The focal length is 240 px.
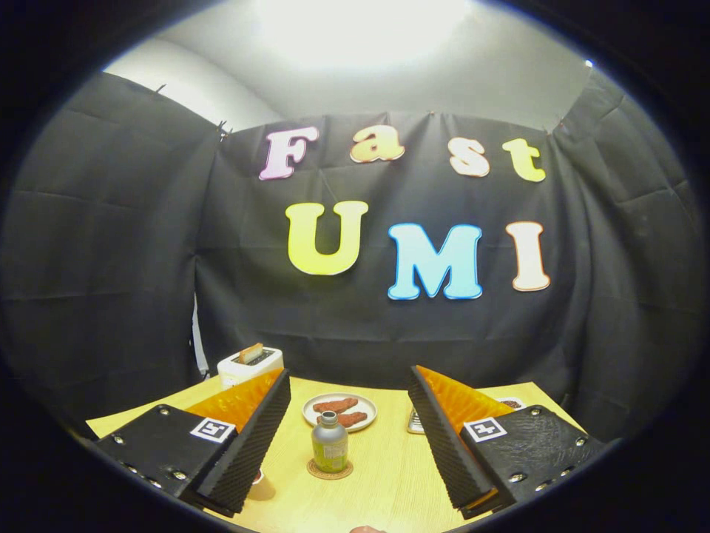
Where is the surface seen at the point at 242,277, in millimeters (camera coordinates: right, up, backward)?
(-492, -54, -977)

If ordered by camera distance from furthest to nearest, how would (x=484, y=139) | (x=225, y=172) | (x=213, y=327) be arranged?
1. (x=225, y=172)
2. (x=213, y=327)
3. (x=484, y=139)

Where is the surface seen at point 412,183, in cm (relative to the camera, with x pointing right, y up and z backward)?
(21.7, 36.3, -85.3)

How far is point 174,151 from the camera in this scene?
880 mm

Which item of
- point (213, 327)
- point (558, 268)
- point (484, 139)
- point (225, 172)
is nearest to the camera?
point (558, 268)

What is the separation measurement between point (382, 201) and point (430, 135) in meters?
0.426

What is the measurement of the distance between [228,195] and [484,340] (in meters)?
1.338

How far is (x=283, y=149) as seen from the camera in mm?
1029

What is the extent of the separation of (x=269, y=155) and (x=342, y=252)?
708mm

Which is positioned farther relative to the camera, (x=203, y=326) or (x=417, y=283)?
(x=203, y=326)

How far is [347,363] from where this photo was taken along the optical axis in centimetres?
82.6

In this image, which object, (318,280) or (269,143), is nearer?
(318,280)

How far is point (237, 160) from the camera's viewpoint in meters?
1.090

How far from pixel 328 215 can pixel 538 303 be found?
88.2 centimetres

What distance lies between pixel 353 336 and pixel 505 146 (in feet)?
3.644

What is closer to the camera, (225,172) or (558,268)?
(558,268)

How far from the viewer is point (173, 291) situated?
2.910ft

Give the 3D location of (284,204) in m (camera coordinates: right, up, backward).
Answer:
(-0.298, 0.303, -0.969)

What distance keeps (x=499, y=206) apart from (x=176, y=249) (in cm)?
140.1

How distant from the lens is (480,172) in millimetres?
801

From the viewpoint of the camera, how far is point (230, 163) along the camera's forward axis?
3.617ft

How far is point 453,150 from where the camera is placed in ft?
2.742

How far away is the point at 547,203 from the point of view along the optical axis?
710 mm
